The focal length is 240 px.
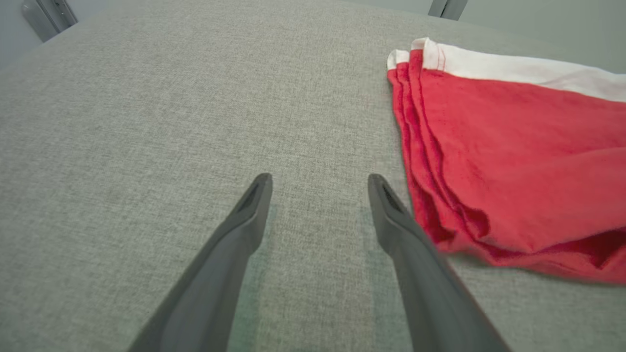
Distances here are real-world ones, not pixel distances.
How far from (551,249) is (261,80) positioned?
19.4cm

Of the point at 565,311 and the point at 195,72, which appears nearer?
the point at 565,311

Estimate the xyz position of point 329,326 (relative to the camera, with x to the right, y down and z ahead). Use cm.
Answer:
(0.6, 6.5, 9.3)

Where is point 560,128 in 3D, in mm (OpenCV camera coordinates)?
(156, -23, 146)

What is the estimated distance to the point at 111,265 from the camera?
98mm

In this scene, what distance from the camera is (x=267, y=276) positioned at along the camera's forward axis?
101mm

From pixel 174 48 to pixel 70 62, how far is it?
83mm

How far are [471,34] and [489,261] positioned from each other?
25.3 cm

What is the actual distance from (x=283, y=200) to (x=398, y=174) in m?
0.066

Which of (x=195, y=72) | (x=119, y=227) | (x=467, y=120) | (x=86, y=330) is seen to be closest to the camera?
(x=86, y=330)

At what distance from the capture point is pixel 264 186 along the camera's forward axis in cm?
9.6

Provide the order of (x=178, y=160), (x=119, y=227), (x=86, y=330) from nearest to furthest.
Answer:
1. (x=86, y=330)
2. (x=119, y=227)
3. (x=178, y=160)

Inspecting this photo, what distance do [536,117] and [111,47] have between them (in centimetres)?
32.9

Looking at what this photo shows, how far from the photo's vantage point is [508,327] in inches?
3.80

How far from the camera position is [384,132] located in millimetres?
151

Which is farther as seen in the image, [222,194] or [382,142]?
[382,142]

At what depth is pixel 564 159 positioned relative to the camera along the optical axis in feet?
0.426

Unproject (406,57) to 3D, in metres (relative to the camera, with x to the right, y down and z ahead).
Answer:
(0.073, -0.086, 0.189)

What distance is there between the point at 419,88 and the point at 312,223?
0.120 metres

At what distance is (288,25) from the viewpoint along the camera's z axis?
0.230m

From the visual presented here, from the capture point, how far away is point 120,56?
0.183 metres

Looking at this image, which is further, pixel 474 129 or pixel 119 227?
pixel 474 129

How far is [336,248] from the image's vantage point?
10.9 cm
